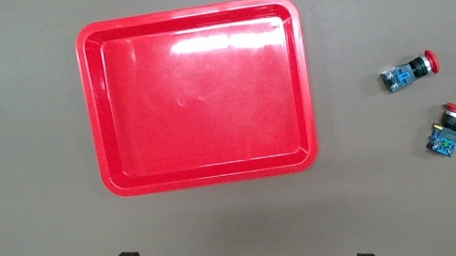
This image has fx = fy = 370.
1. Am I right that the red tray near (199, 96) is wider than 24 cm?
Yes.
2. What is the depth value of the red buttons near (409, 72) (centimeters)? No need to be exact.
It's roughly 54 cm from the lens.
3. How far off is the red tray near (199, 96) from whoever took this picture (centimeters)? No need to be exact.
Looks like 57 cm.
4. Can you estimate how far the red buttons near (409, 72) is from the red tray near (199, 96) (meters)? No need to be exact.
Somewhere around 0.32 m.
